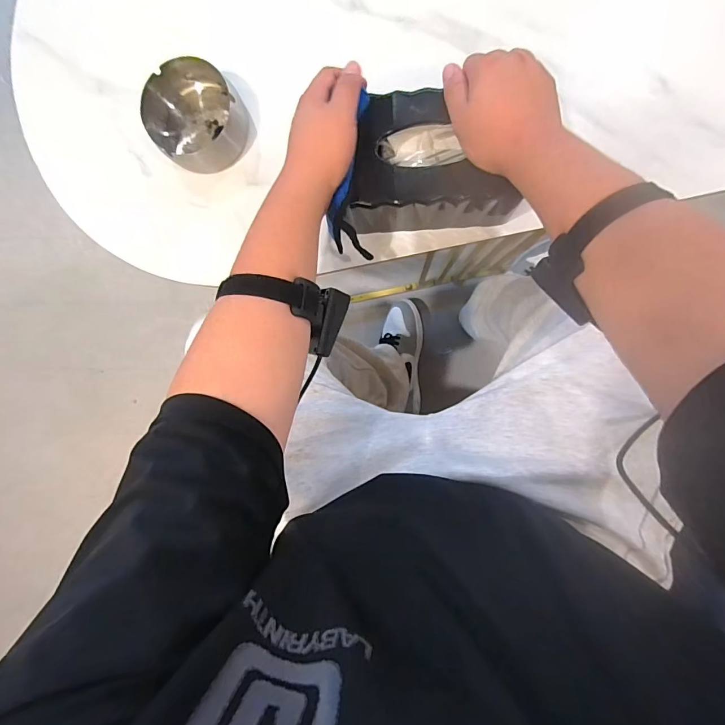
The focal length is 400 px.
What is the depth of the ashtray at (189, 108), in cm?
49.8
